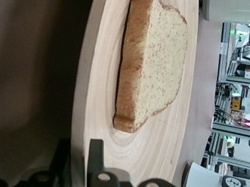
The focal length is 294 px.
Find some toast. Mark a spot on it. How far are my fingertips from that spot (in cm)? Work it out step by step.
Where the fingertips would meet: pixel (81, 167), depth ≈ 16.4 cm
Toast: pixel (154, 61), depth ≈ 26.7 cm
Ahead = object depth − fingertip depth = 26.7 − 16.4 = 10.3 cm
Right of the fingertips ≈ 6.0 cm
Down from the fingertips ≈ -5.8 cm
Total distance = √(ahead² + right² + down²) = √(10.3² + 6.0² + (-5.8)²) = 13.3 cm
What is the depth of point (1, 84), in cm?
15.0
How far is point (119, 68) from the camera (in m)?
0.246
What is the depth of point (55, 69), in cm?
19.0
